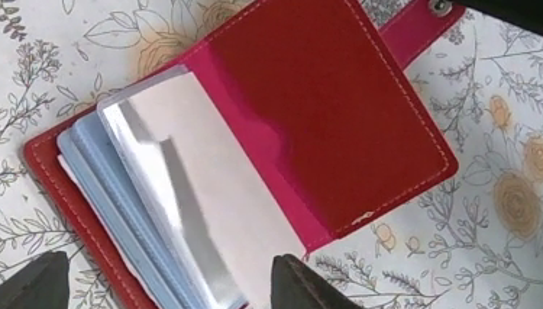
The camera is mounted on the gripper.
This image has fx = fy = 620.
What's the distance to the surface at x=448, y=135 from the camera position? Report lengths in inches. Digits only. 14.4
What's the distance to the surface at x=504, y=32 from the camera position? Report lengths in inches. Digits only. 16.6
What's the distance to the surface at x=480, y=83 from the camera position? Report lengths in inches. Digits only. 15.5
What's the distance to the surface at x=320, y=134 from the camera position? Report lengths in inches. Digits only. 10.1
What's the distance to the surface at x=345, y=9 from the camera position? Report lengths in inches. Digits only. 9.8
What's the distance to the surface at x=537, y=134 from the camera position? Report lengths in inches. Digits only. 16.2
